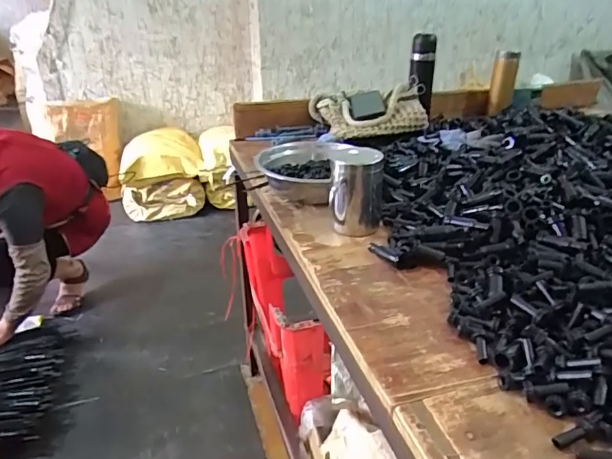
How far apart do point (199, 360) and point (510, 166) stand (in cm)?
108.9

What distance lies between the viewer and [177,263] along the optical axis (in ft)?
6.470

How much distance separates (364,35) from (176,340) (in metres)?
1.965

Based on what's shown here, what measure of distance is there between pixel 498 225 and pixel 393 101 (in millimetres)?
554

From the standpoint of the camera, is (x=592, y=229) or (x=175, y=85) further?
(x=175, y=85)

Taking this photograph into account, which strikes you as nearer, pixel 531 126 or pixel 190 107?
pixel 531 126

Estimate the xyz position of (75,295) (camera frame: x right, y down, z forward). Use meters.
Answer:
(-0.846, 0.243, 1.762)

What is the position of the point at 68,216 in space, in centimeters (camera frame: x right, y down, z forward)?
(-78.0, -4.2, 157.4)

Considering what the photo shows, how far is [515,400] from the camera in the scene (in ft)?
1.460

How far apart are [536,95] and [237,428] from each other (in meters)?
1.272

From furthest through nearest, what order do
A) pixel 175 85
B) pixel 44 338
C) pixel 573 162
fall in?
1. pixel 175 85
2. pixel 44 338
3. pixel 573 162

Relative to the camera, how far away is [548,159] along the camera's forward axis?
822 mm

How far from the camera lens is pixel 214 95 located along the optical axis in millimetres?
2563

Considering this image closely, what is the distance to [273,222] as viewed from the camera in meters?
0.816

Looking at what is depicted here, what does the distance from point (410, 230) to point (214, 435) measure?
0.907 m

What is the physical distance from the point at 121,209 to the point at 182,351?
3.729 ft

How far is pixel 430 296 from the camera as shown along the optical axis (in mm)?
591

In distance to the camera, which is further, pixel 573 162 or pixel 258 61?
pixel 258 61

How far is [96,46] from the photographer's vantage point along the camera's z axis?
7.766 feet

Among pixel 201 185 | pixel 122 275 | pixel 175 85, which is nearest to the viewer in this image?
pixel 122 275

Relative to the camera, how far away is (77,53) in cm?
240.2

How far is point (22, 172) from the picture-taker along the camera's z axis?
1.365 m

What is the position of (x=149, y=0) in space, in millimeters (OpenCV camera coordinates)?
(-738, -1083, 2267)
